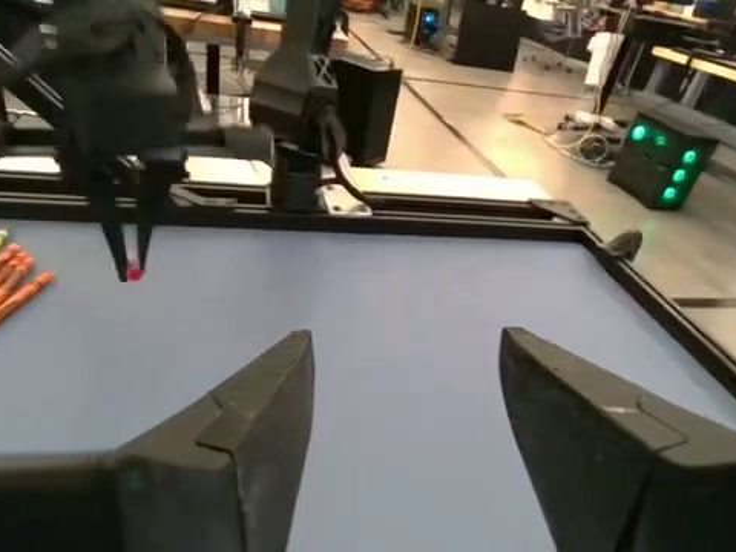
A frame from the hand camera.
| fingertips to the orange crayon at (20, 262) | 430 millimetres. |
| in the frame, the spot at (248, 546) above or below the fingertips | Below. |
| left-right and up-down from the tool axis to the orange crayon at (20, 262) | Left by 297 millimetres, down by 83 millimetres. |
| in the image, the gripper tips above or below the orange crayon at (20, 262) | Below. |
